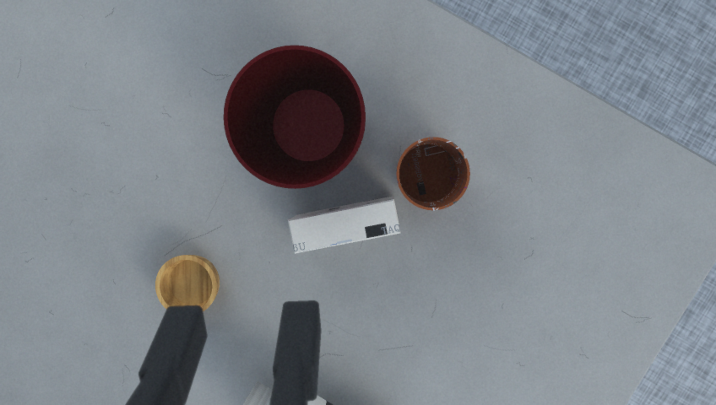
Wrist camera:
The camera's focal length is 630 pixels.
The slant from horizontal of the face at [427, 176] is 0°.
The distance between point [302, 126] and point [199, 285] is 13.4 cm.
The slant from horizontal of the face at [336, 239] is 1°.
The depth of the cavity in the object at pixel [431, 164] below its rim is 4.4 cm.
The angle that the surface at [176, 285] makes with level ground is 0°.
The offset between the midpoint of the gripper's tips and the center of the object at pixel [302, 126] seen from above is 6.5 cm.
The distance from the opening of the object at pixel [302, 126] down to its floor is 7.0 cm.
